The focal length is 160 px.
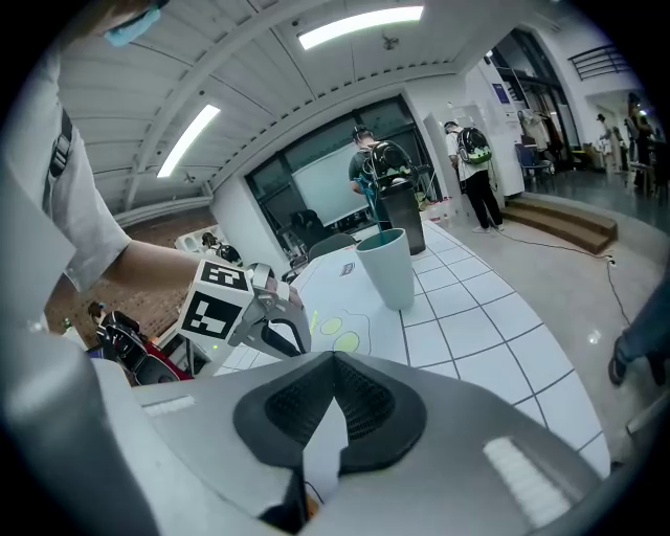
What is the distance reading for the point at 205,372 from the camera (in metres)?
1.751

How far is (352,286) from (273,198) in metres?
3.581

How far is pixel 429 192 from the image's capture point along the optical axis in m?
2.627

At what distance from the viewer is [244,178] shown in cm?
292.3

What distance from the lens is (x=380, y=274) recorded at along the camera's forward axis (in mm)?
224

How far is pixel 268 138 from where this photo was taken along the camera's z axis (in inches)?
88.42

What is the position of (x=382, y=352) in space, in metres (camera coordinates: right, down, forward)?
(0.063, 0.108, 0.199)

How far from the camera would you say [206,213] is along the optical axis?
2926 millimetres

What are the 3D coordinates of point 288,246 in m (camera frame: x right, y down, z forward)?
(-1.178, -0.651, 3.744)

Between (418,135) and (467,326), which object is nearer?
(467,326)

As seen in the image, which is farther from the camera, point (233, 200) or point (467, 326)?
point (233, 200)

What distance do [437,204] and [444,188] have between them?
428mm

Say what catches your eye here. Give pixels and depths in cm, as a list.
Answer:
- pale teal plastic cup [386,268]: 21.3 cm

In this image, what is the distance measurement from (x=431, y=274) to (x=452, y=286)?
61 mm

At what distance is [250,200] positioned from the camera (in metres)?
2.949

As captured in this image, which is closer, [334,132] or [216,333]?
[216,333]

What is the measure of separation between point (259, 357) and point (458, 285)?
41.4 cm

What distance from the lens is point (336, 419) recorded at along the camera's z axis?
140 millimetres
